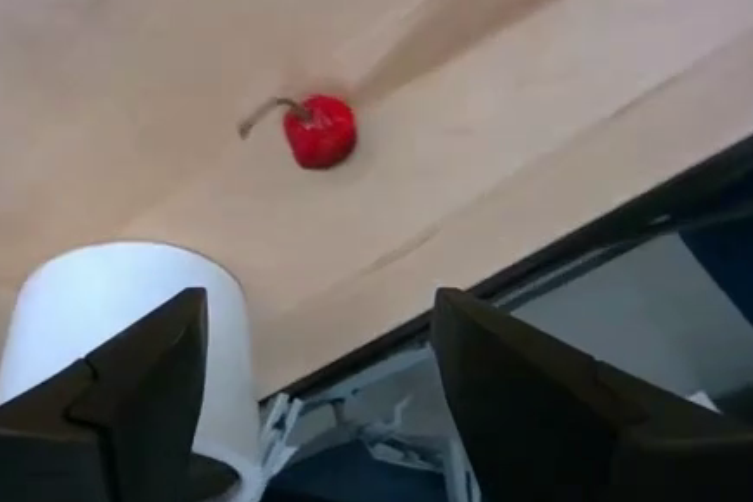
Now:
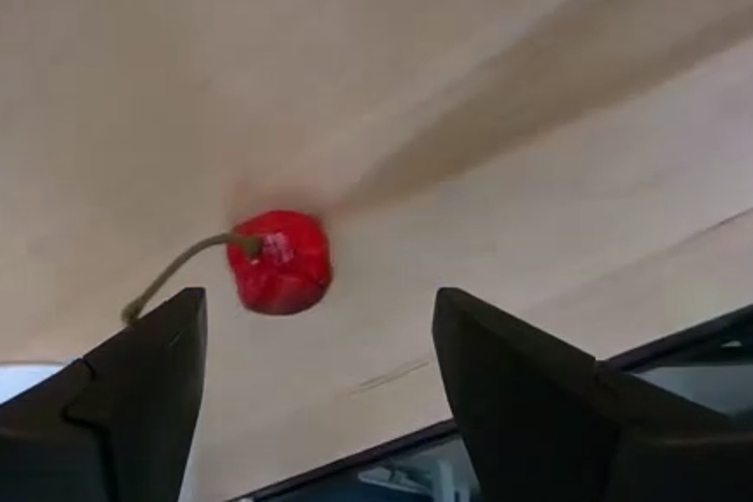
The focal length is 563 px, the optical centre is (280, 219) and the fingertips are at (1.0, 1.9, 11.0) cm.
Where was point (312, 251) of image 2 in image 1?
[343, 119]
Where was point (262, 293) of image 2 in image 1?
[309, 149]
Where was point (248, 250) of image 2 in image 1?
[301, 115]
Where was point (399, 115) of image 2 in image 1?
[399, 19]
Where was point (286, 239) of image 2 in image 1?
[324, 110]
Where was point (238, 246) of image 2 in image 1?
[296, 112]
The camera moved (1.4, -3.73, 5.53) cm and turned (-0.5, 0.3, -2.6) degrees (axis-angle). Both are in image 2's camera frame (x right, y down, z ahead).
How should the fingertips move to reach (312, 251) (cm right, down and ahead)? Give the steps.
Match in image 1: (343, 119)
Lens distortion: small
Corrected for the turn = (343, 119) rotated by (0.5, -0.3, 2.6) degrees = (345, 117)
Shift in y = 117 - 251 = -134 px
Pixels from centre = 117 - 219 = -102 px
Depth = (focal length × move down - pixels from centre × move ahead) / shift = (563 × (-3.73) - (-102) × 5.53) / (-134) = (-2099.99 - (-564.06)) / (-134) = -1535.93 / (-134) = 11.5 cm
Right of the camera = (x - centre x) × depth / focal length = (312 - 280) × 11.5 / 563 = 0.7 cm
Down from the camera = (y - centre y) × depth / focal length = (251 - 219) × 11.5 / 563 = 0.7 cm
From the fingertips = (right, down, depth) - fingertips = (0.7, 0.7, 11.5) - (1.0, 1.9, 11.0) = (-0.3, -1.2, 0.5) cm
Would closing now pinch that exact spot? maybe
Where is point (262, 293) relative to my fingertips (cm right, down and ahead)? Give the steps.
Match in image 1: (309, 149)
Lens distortion: small
Corrected for the turn = (309, 149) rotated by (0.5, -0.3, 2.6) degrees = (309, 145)
Shift in y = 145 - 293 = -148 px
Pixels from centre = 145 - 219 = -74 px
Depth = (focal length × move down - pixels from centre × move ahead) / shift = (563 × (-3.73) - (-74) × 5.53) / (-148) = (-2099.99 - (-409.22)) / (-148) = -1690.77 / (-148) = 11.4 cm
Right of the camera = (x - centre x) × depth / focal length = (262 - 280) × 11.4 / 563 = -0.4 cm
Down from the camera = (y - centre y) × depth / focal length = (293 - 219) × 11.4 / 563 = 1.5 cm
From the fingertips = (right, down, depth) - fingertips = (-0.4, 1.5, 11.4) - (1.0, 1.9, 11.0) = (-1.4, -0.4, 0.4) cm
Would closing now pinch that exact spot? maybe
